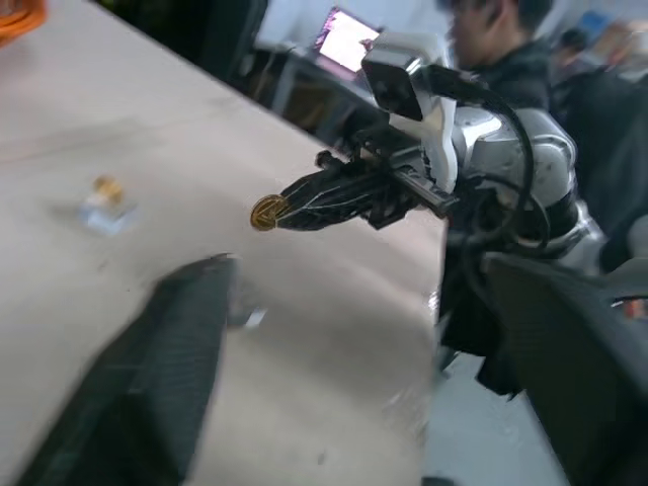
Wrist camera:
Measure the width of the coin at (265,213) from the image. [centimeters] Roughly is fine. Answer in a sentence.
The true width of the coin at (265,213) is 2 centimeters.
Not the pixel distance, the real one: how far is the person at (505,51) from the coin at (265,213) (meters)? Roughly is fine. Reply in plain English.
Straight-line distance, the person at (505,51) to the coin at (265,213): 0.91 meters.
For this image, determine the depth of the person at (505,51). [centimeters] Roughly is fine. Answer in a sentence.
The estimated depth of the person at (505,51) from the camera is 92 centimeters.
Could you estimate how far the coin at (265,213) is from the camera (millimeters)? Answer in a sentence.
From where the picture was taken, the coin at (265,213) is about 276 millimeters away.
